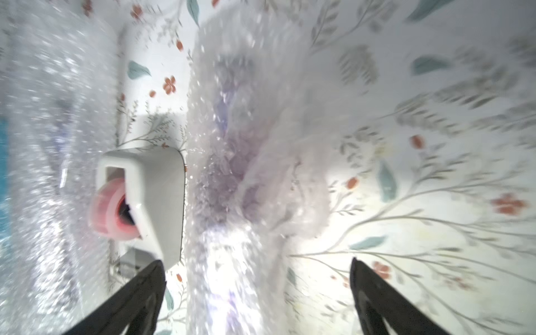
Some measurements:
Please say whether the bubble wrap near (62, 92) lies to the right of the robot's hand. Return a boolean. false
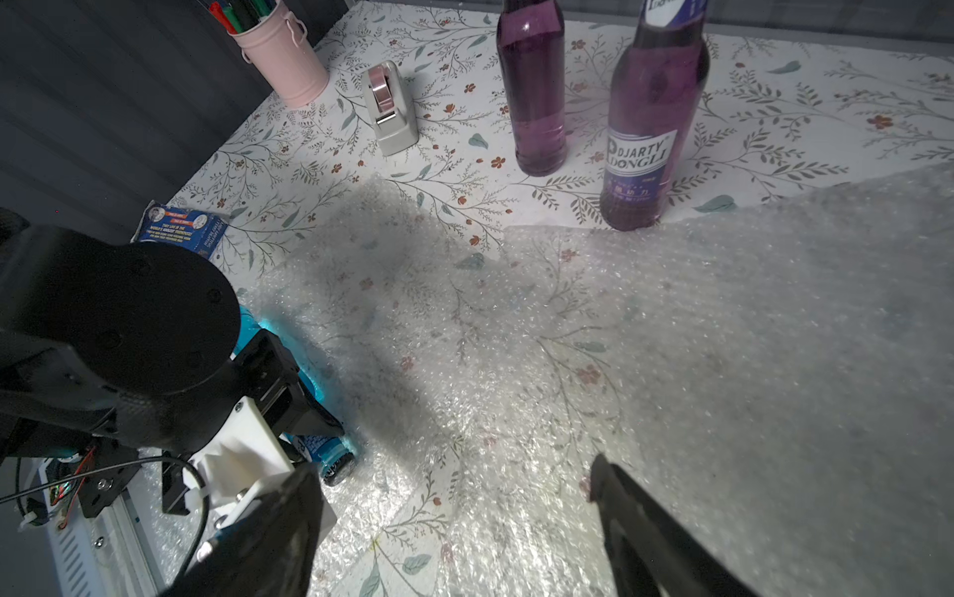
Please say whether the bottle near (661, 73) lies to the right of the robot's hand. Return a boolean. true
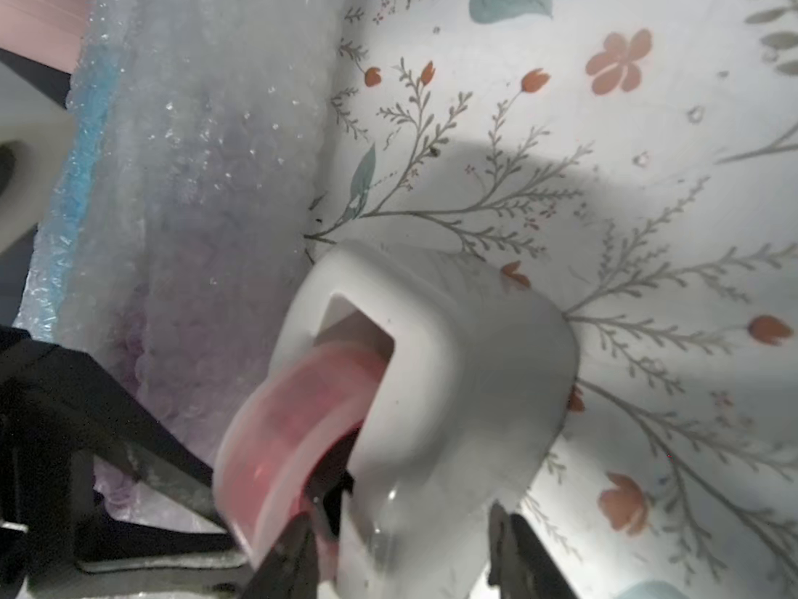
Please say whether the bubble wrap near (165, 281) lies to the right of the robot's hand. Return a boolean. false
